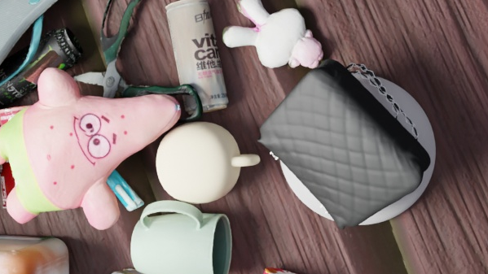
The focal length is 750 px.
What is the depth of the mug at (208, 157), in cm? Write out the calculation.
Edges: (167, 193), (229, 132)
Actual size ≈ 10.2 cm
Size in the image = √((229 - 167)² + (193 - 132)²) = 87 px
Distance = focal length × actual size / size in the image = 750 × 10.2 / 87 = 87.9 cm
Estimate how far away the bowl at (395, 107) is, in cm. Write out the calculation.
Edges: (411, 94), (320, 216)
Actual size ≈ 17.4 cm
Size in the image = √((411 - 320)² + (216 - 94)²) = 152 px
Distance = focal length × actual size / size in the image = 750 × 17.4 / 152 = 85.9 cm
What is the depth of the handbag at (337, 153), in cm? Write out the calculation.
Edges: (292, 90), (415, 202)
Actual size ≈ 17.7 cm
Size in the image = √((415 - 292)² + (202 - 90)²) = 166 px
Distance = focal length × actual size / size in the image = 750 × 17.7 / 166 = 80.0 cm
